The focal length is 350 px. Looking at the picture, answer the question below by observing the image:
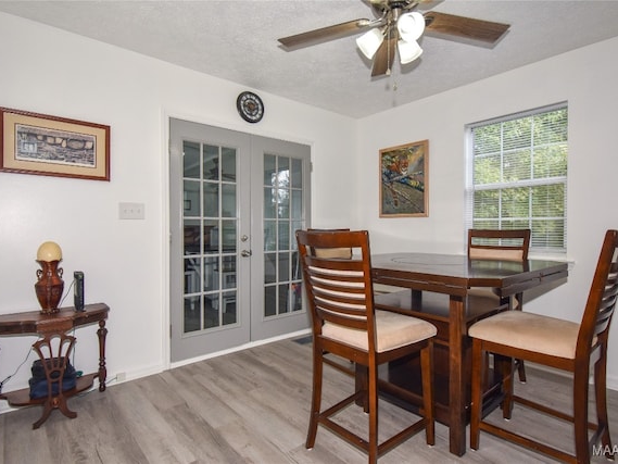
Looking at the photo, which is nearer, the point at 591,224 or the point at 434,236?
the point at 591,224

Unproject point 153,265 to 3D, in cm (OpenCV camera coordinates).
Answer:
(-125, 27, 288)

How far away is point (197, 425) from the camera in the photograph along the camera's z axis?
2.09 meters

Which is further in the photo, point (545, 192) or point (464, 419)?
point (545, 192)

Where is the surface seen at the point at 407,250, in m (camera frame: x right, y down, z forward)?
(1.11, 0.21, 3.93)

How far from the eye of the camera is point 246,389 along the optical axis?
255cm

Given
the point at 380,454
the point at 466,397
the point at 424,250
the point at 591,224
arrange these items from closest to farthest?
the point at 380,454 → the point at 466,397 → the point at 591,224 → the point at 424,250

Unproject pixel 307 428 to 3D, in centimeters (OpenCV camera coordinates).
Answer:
(-1, 114, 204)

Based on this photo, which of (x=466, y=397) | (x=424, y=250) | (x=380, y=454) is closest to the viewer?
(x=380, y=454)

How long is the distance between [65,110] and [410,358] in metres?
2.92

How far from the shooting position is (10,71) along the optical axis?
7.56 feet

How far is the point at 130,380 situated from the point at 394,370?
197cm

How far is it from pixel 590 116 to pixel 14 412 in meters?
4.47

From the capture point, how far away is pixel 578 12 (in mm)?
2205

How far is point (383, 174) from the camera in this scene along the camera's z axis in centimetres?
415

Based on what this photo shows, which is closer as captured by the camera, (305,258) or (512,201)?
(305,258)

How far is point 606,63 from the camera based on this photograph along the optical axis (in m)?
2.54

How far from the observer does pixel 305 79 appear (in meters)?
3.27

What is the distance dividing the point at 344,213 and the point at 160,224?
7.12 feet

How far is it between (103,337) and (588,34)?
157 inches

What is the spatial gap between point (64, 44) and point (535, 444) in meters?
3.62

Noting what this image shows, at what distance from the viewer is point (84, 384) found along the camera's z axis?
2.32 meters

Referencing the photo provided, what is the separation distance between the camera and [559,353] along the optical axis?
1.47 metres
